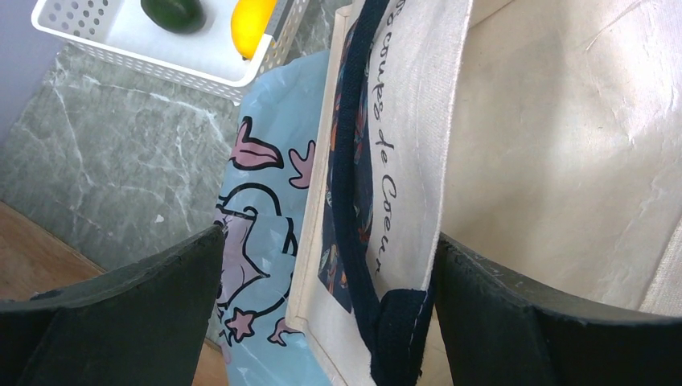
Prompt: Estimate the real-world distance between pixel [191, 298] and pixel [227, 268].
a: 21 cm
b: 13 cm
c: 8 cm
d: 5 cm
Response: a

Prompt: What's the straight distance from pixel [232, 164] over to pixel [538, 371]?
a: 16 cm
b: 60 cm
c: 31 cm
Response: c

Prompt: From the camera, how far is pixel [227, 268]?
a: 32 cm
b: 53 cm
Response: a

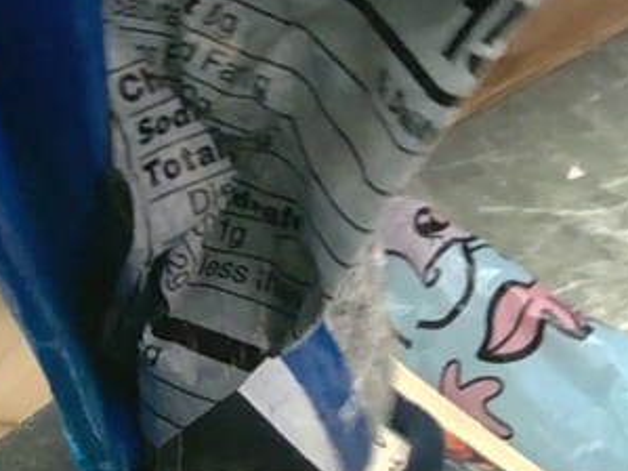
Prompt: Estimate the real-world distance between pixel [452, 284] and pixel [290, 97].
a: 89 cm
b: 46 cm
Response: b

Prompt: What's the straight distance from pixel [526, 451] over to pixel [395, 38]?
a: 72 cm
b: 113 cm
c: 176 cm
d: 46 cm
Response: d

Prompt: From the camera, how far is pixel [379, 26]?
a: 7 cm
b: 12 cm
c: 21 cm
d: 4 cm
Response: a

